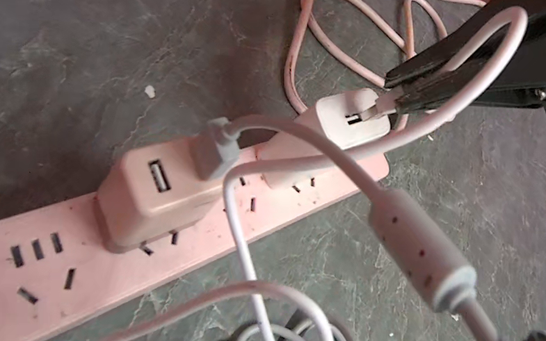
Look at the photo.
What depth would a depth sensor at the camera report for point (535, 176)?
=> 0.458 metres
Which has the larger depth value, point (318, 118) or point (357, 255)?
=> Point (357, 255)
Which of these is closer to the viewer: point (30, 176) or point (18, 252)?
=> Point (18, 252)
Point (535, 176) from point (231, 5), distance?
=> 0.348 metres
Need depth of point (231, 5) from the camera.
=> 0.345 metres
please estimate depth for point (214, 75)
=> 0.314 metres
